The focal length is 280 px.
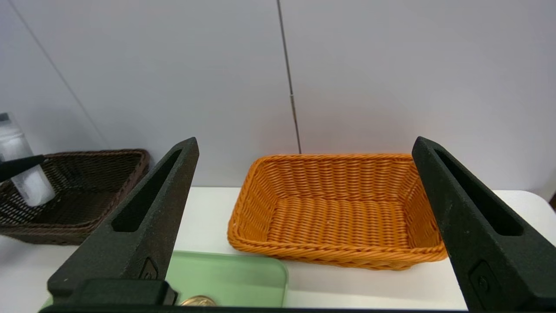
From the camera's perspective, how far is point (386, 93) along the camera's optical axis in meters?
0.419

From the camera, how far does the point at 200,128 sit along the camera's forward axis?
0.520 meters

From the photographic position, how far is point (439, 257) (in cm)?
33.0

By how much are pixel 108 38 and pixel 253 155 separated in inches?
11.88

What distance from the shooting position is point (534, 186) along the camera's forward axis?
48.5cm

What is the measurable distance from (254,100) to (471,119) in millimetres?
336

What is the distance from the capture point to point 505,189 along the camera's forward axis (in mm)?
498

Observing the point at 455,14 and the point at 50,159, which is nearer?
the point at 455,14

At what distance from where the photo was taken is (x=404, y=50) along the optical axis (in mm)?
376

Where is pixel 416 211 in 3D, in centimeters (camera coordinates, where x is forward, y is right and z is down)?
(43.4, 21.0, 8.3)

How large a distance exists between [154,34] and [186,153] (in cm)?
39.5

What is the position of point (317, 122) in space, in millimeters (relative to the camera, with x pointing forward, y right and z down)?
(470, 62, -60)

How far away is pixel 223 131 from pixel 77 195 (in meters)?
0.406

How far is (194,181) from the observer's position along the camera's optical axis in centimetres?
62.0

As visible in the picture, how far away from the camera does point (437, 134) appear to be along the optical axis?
450 mm

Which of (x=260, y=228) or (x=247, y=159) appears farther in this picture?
(x=247, y=159)

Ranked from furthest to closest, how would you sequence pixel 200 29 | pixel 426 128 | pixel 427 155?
pixel 426 128 → pixel 200 29 → pixel 427 155

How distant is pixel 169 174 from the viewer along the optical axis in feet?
0.308

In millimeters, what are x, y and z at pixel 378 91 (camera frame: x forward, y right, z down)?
(418, 146, -100)

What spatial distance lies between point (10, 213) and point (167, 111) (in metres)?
0.385

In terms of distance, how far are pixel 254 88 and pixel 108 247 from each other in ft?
1.327

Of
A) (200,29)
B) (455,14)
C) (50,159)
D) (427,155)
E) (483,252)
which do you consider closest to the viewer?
(483,252)

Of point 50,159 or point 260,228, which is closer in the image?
point 260,228
